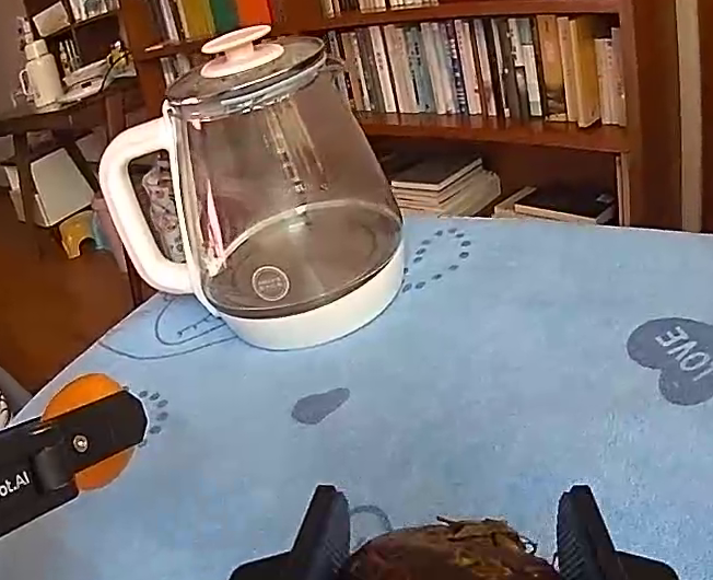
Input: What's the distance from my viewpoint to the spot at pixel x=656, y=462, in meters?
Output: 0.299 meters
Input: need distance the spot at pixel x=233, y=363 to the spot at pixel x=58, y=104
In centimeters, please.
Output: 207.8 centimeters
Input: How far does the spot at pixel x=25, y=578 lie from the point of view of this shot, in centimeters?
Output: 32.5 centimeters
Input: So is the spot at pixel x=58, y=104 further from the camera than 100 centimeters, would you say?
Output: yes
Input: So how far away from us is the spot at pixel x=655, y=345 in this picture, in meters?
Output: 0.374 meters
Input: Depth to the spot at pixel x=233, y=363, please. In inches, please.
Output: 18.1 inches
